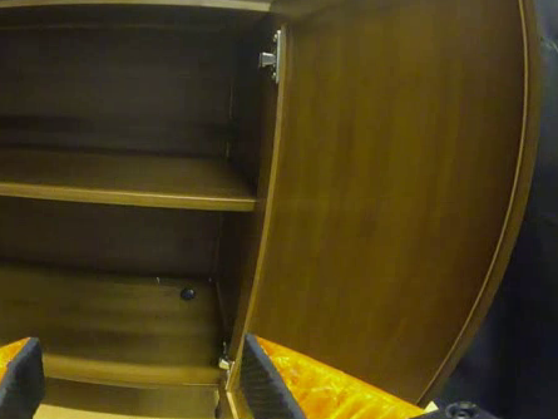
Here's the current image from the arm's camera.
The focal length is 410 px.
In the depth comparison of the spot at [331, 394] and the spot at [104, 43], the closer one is the spot at [331, 394].
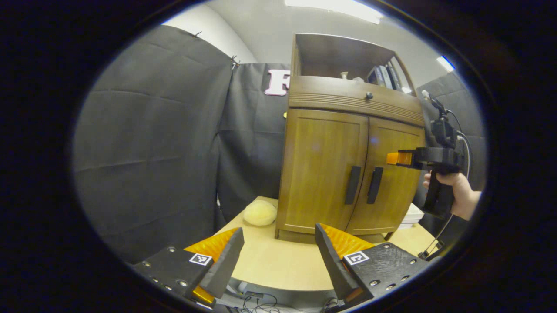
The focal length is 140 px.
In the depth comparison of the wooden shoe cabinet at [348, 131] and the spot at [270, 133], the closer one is the wooden shoe cabinet at [348, 131].
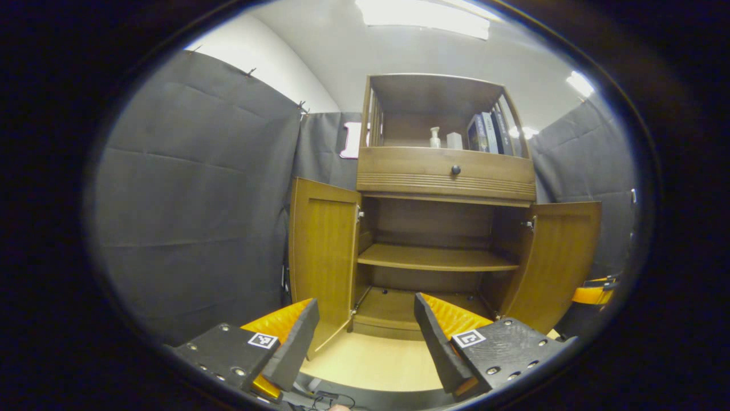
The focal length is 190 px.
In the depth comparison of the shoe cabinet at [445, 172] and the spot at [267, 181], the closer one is the shoe cabinet at [445, 172].
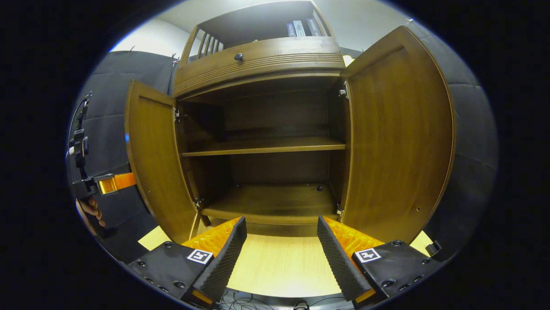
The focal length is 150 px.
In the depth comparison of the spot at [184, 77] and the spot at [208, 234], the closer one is the spot at [208, 234].
